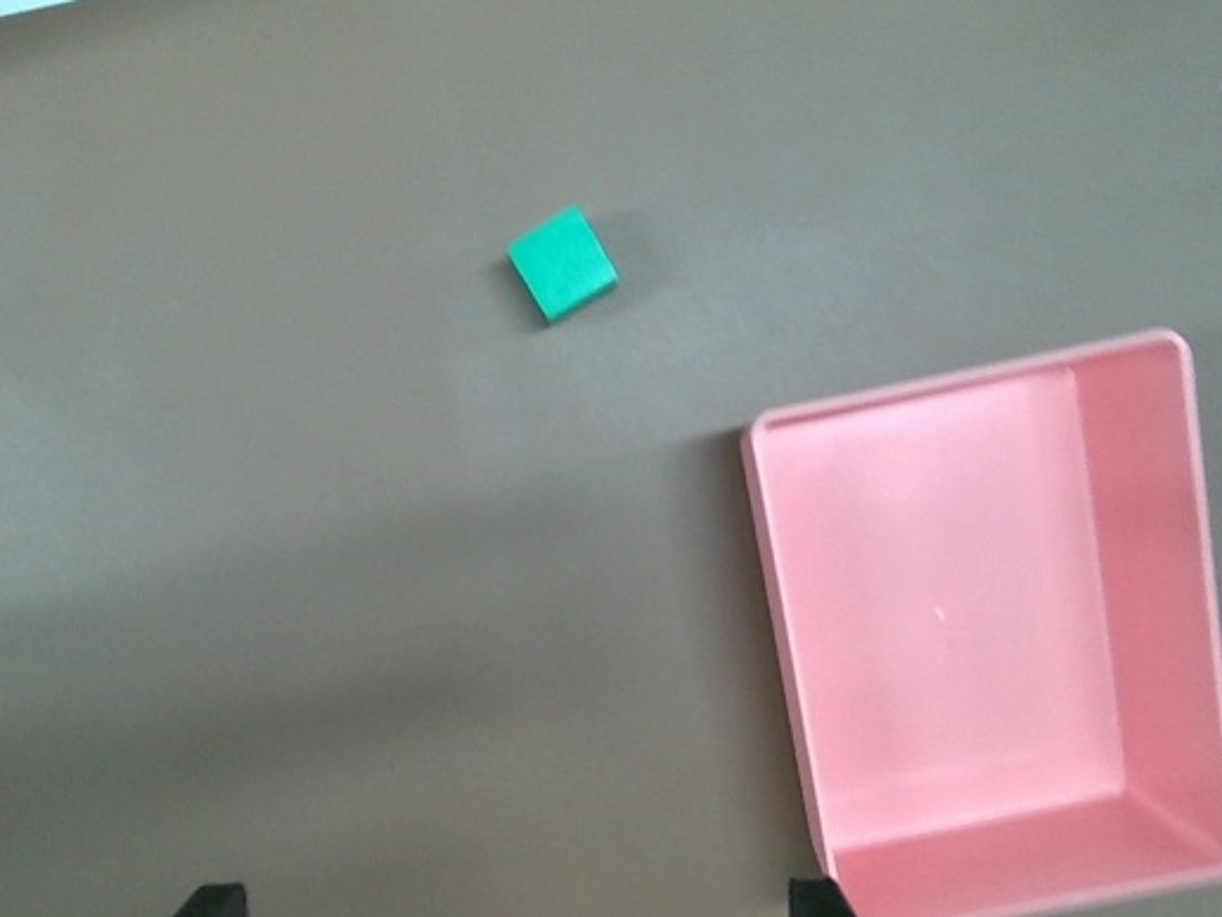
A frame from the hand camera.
[INFO] the green cube - width (cm): 4.7
[INFO] the green cube depth estimate (cm): 53.5
